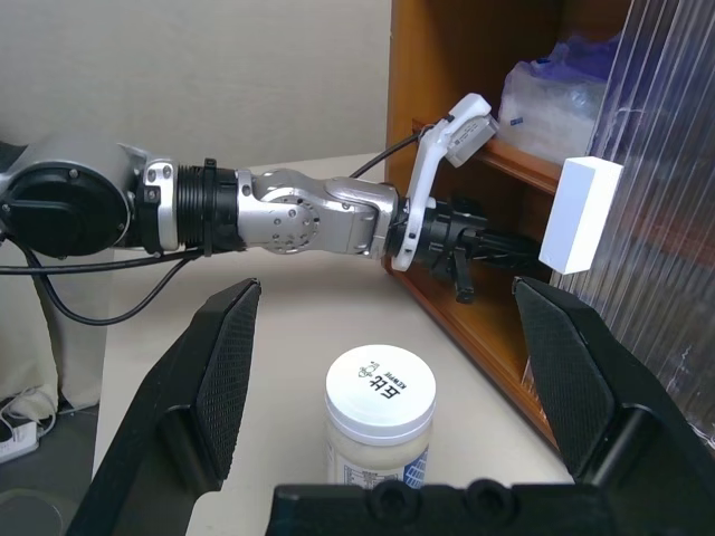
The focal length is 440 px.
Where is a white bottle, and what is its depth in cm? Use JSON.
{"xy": [381, 388], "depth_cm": 20.9}
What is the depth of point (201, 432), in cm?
7.0
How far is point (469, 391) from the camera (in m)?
0.34
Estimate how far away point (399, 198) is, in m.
0.32
